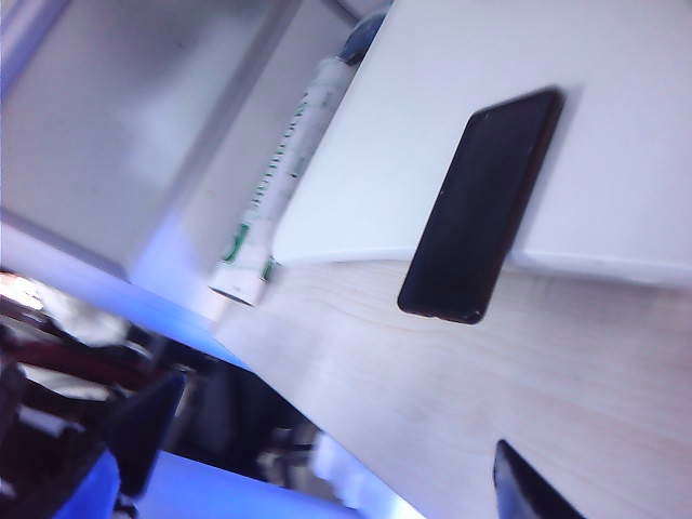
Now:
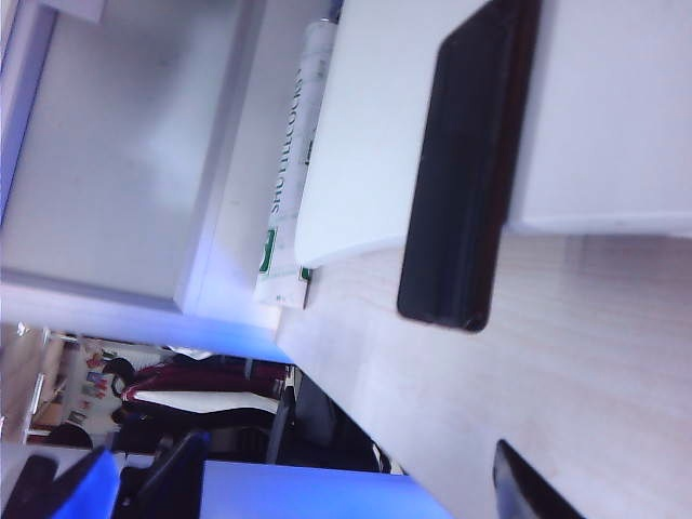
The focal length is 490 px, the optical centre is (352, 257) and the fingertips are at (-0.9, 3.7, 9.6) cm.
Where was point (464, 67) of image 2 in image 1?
[492, 137]
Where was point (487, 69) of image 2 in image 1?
[513, 143]
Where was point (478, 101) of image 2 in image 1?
[502, 163]
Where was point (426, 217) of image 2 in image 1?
[439, 236]
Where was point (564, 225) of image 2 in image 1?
[556, 260]
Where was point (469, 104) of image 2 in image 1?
[493, 163]
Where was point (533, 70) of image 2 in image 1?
[548, 152]
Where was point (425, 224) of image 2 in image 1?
[437, 241]
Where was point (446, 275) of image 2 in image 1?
[453, 279]
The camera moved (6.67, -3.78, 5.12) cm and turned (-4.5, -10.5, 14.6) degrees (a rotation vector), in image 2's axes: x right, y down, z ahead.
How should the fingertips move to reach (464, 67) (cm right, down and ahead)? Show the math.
Match in image 1: (492, 137)
Lens distortion: small
Without the rotation = (492, 137) rotated by (4.5, 10.5, -14.6) degrees = (555, 39)
Disparity in x = 555 - 464 = 91 px
Pixels from centre = 555 - 352 = 203 px
Depth = (focal length * move right - pixels from centre * move ahead) / disparity = (490 * 6.67 - 203 * 5.12) / 91 = (3268.3 - 1039.36) / 91 = 2228.94 / 91 = 24.5 cm
Right of the camera = (x - centre x) * depth / focal length = (464 - 352) * 24.5 / 490 = 5.6 cm
Down from the camera = (y - centre y) * depth / focal length = (67 - 257) * 24.5 / 490 = -9.5 cm
From the fingertips = (right, down, depth) - fingertips = (5.6, -9.5, 24.5) - (-0.9, 3.7, 9.6) = (6.5, -13.2, 14.9) cm
Would the fingertips close on that exact spot? no
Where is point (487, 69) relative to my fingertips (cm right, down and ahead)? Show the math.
Match in image 1: (513, 143)
Lens distortion: small
Without the rotation = (513, 143) rotated by (4.5, 10.5, -14.6) degrees = (581, 38)
Disparity in x = 581 - 487 = 94 px
Pixels from centre = 581 - 352 = 229 px
Depth = (focal length * move right - pixels from centre * move ahead) / disparity = (490 * 6.67 - 229 * 5.12) / 94 = (3268.3 - 1172.48) / 94 = 2095.82 / 94 = 22.3 cm
Right of the camera = (x - centre x) * depth / focal length = (487 - 352) * 22.3 / 490 = 6.1 cm
Down from the camera = (y - centre y) * depth / focal length = (69 - 257) * 22.3 / 490 = -8.6 cm
From the fingertips = (right, down, depth) - fingertips = (6.1, -8.6, 22.3) - (-0.9, 3.7, 9.6) = (7.0, -12.3, 12.7) cm
Would the fingertips close on that exact spot? no
